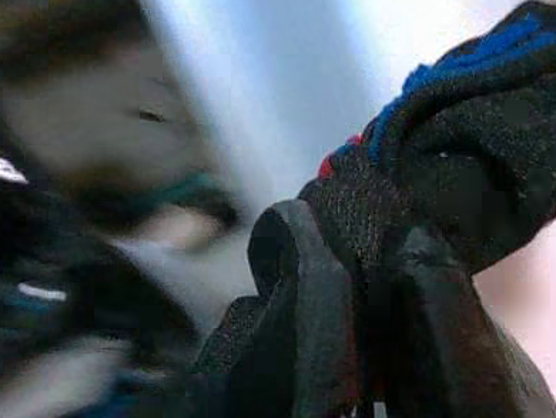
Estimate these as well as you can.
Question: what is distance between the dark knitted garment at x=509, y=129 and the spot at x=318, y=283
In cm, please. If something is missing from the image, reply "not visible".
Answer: Approx. 5.5 cm

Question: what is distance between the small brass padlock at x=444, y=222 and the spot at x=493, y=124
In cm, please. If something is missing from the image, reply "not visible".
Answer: not visible

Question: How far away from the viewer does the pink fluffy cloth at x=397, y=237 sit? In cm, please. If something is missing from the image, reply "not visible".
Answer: not visible

